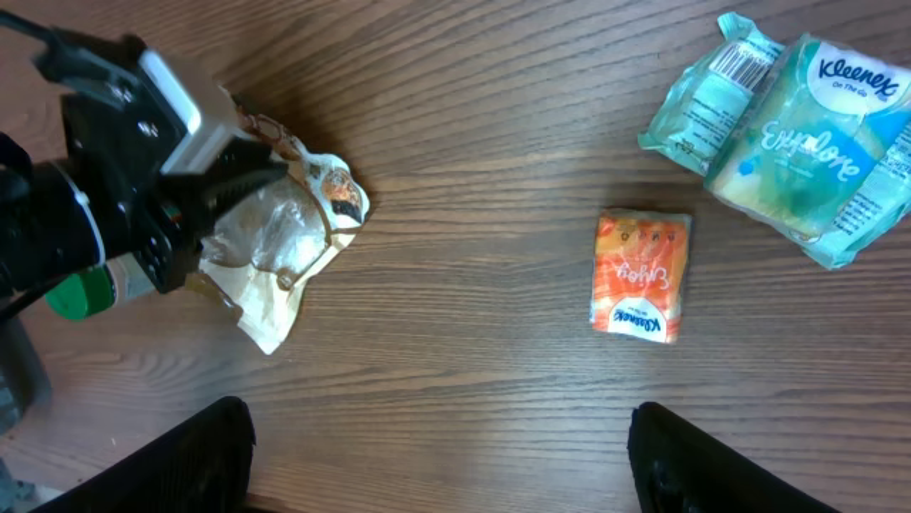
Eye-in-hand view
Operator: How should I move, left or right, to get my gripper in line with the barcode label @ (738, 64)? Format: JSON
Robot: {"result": "right"}
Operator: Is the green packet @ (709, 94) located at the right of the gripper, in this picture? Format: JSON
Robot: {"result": true}
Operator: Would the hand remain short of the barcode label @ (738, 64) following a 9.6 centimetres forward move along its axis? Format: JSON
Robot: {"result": true}
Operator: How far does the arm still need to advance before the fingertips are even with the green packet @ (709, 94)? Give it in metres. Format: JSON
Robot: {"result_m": 0.175}
